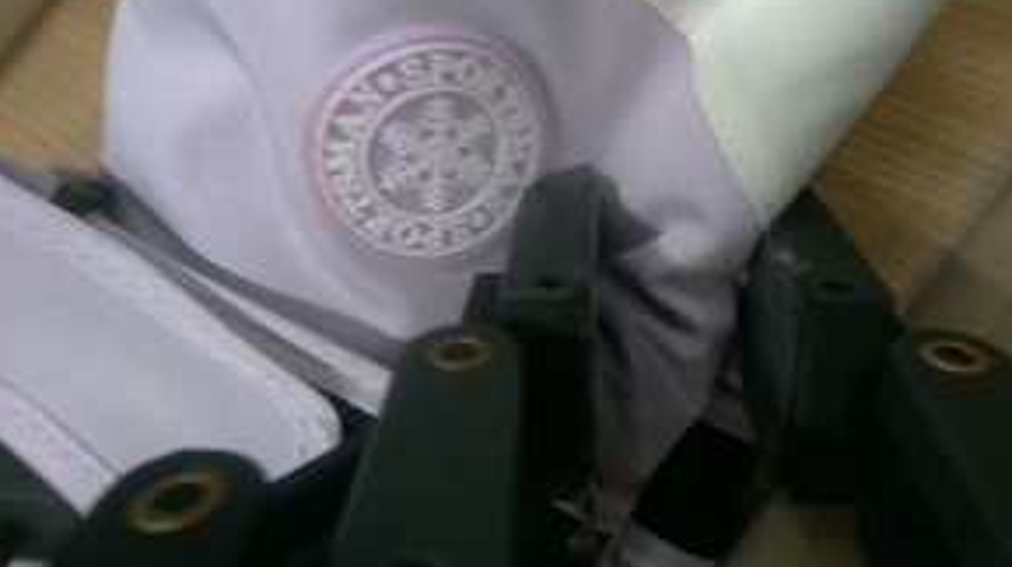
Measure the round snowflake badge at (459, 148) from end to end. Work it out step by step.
Real size ≈ 2.8 cm
Opposite edges: (313, 148), (544, 148)
Size in the image = 544 − 313 = 231 px
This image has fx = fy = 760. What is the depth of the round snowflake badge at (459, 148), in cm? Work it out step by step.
Depth = focal length × real size ÷ size in the image = 760 × 2.8 ÷ 231 = 9.2 cm
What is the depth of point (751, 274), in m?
0.092
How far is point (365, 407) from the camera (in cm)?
8.7
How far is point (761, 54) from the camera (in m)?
0.087
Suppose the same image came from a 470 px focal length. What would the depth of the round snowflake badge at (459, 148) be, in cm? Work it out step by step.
Depth = focal length × real size ÷ size in the image = 470 × 2.8 ÷ 231 = 5.7 cm
